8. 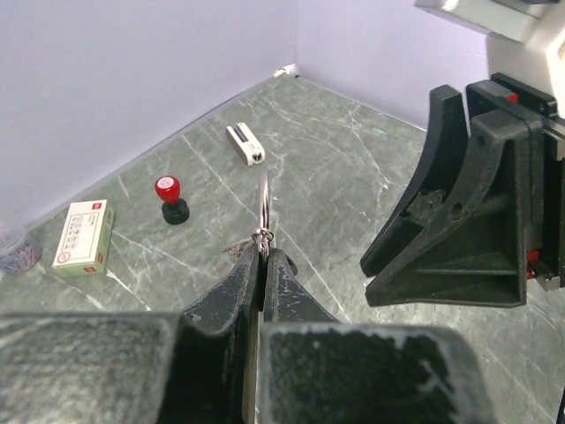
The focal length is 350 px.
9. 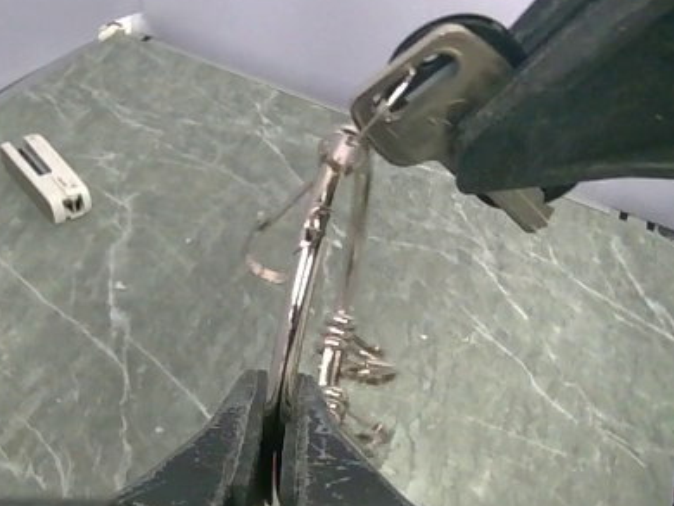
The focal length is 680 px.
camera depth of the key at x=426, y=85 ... 11 centimetres
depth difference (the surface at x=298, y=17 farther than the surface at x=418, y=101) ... 69 centimetres
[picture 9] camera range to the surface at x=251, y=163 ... 69 centimetres
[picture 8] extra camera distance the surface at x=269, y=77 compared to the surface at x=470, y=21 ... 72 centimetres
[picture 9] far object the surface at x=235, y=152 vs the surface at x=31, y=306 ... The surface at x=235, y=152
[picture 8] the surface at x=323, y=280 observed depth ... 48 centimetres
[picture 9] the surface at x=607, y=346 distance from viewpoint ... 58 centimetres
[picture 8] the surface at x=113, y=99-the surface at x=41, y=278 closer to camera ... The surface at x=41, y=278
